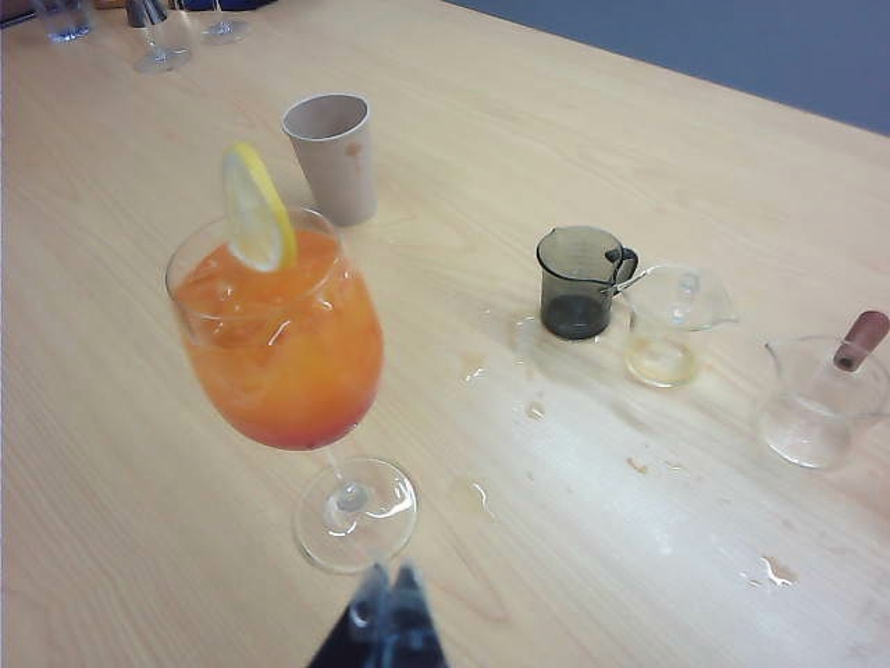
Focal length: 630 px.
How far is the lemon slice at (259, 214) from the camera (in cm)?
23.0
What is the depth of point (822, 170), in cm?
57.9
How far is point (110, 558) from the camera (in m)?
0.371
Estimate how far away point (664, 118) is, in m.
0.661
